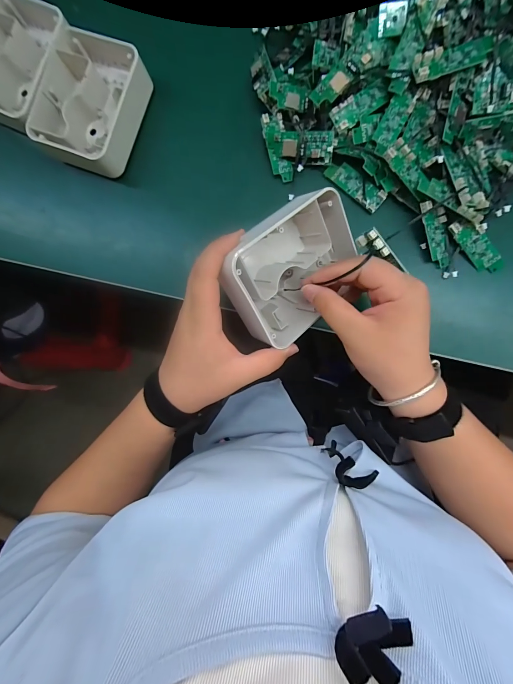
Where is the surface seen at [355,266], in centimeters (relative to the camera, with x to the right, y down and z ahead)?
(7.8, -5.9, 23.2)

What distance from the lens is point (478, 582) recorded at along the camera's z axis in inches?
7.29

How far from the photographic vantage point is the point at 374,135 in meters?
0.301

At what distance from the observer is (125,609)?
159mm

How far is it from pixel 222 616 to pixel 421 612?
110 mm

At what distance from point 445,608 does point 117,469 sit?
28.1cm

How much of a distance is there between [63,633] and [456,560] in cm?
23.7

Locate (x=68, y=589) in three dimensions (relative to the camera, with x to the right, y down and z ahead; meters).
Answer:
(-0.110, 0.144, 0.172)

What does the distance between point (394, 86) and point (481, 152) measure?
0.358 feet

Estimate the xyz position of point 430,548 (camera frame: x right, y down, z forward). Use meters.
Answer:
(0.118, 0.140, 0.200)

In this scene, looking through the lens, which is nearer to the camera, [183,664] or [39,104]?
[183,664]

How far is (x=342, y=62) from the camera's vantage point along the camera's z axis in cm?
28.1

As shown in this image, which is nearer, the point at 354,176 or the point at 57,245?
the point at 354,176

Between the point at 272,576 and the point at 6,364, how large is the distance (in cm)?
70.1

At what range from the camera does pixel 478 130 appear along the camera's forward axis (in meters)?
0.289

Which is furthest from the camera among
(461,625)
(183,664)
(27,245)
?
(27,245)

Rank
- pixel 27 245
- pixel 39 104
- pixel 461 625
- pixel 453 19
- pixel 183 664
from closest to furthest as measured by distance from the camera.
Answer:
1. pixel 183 664
2. pixel 461 625
3. pixel 453 19
4. pixel 39 104
5. pixel 27 245

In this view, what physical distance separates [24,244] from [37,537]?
0.323 meters

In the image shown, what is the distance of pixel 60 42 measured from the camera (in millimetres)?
320

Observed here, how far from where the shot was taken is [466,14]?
258mm

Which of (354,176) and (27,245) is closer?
(354,176)

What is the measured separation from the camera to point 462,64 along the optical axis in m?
0.269

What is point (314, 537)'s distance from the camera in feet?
0.630
